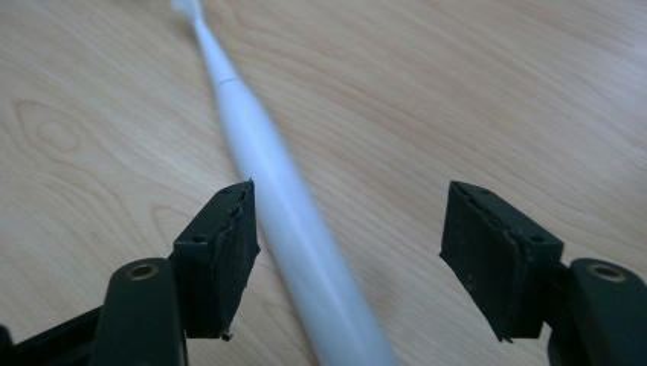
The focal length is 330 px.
Give a pixel on the toothbrush, and its distance along the optical axis in inches. Return JSON.
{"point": [275, 189], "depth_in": 5.6}

Tell me the distance between the spot at pixel (234,256) and the spot at pixel (493,269). (Unit: inches) Return JSON.
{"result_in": 2.4}

